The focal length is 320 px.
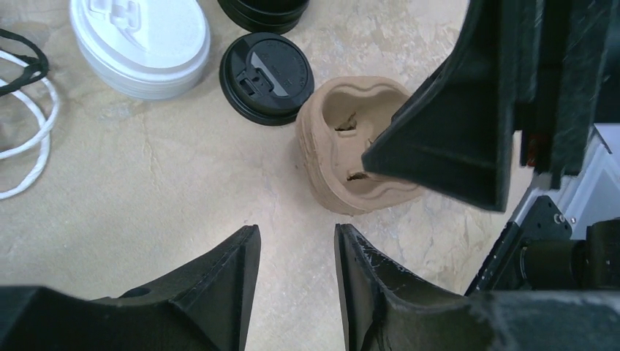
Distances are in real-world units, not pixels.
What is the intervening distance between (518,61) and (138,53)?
8.77 inches

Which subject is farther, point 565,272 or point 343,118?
point 565,272

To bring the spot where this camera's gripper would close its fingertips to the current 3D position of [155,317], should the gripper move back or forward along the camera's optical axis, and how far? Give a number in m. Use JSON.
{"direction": "back", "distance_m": 0.097}

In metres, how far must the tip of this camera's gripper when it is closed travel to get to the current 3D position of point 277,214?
0.134

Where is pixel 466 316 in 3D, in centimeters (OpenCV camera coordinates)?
(1.7, 1.6, 3.6)

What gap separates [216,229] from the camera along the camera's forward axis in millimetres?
256

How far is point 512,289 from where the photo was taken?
36.4 cm

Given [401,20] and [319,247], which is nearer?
[319,247]

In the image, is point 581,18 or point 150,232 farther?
point 150,232

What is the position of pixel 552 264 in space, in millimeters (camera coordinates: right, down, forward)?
(259, 93, 338)

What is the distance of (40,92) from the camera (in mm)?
223

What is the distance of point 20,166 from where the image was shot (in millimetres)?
212

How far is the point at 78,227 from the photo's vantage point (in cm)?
21.9

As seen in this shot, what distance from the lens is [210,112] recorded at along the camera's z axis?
271 millimetres

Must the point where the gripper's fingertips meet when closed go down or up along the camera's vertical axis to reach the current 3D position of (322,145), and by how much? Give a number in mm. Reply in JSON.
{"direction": "up", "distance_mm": 49}

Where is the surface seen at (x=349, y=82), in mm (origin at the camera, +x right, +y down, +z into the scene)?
(27, -75, 244)

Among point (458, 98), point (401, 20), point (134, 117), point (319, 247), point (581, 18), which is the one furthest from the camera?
point (401, 20)

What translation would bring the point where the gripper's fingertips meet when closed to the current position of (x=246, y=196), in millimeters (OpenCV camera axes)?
(-51, -10, 123)

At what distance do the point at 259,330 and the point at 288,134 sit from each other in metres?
0.172

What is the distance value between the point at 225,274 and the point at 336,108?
19.6cm

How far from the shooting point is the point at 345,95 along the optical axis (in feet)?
0.812

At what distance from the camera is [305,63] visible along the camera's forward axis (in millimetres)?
299

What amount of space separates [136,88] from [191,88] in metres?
0.045

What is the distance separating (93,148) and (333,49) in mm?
242

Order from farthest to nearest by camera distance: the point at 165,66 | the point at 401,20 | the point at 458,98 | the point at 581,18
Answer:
the point at 401,20 > the point at 165,66 > the point at 458,98 > the point at 581,18

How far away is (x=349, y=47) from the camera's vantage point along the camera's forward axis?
0.345 m

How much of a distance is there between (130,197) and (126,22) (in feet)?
0.406
